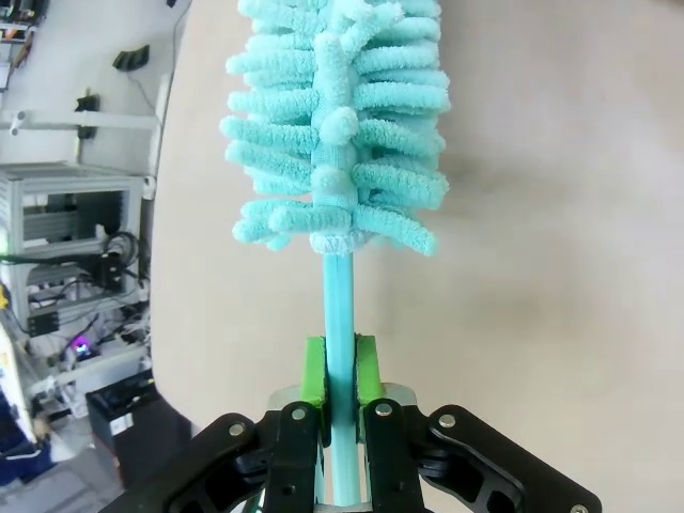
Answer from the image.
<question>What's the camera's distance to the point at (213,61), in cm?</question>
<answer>26.6 centimeters</answer>
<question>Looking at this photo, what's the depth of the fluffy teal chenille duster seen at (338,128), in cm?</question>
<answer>10.7 centimeters</answer>
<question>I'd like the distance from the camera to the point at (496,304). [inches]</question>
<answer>7.9 inches</answer>
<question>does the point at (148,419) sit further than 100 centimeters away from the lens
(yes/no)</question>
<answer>Yes</answer>
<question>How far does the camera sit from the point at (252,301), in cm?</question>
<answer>28.4 centimeters</answer>
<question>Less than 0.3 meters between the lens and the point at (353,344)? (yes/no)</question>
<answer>Yes</answer>
